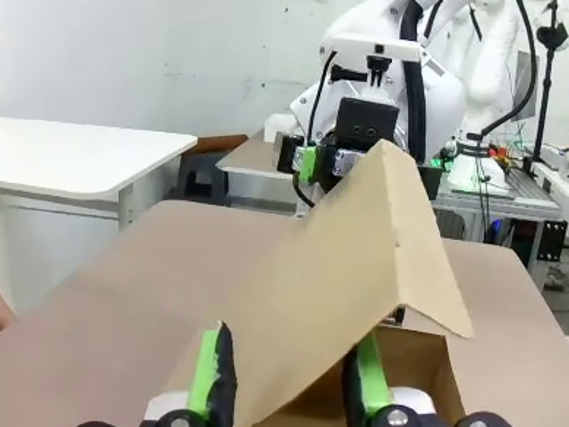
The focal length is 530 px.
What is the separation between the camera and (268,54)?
306.8 centimetres

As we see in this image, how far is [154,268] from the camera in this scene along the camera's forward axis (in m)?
0.64

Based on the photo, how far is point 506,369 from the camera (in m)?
0.50

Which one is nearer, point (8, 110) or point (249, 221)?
point (249, 221)

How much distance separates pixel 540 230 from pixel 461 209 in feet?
0.99

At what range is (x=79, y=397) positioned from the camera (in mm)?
398

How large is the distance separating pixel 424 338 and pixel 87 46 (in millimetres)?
2147

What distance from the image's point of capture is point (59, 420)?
366mm

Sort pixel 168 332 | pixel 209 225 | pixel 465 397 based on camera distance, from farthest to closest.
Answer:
pixel 209 225
pixel 168 332
pixel 465 397

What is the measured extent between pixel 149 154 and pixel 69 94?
1.15 meters

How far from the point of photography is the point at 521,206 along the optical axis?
164.0cm

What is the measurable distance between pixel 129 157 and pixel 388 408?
3.617 ft

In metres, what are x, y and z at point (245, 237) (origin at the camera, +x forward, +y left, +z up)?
(0.761, 0.057, -0.035)

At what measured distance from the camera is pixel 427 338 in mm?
399

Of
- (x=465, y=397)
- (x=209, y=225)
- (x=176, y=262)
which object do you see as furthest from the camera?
(x=209, y=225)

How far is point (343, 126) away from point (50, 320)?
0.34 meters

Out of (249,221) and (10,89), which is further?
(10,89)

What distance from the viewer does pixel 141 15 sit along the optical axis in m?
2.58

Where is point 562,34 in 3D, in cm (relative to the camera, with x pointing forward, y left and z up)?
(181.1, -110.5, 69.3)

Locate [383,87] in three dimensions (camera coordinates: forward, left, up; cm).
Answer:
(46.9, -9.2, 11.5)

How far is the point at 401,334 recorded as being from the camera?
1.311 ft

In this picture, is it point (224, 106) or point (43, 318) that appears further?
point (224, 106)

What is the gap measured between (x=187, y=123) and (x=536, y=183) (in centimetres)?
209.3
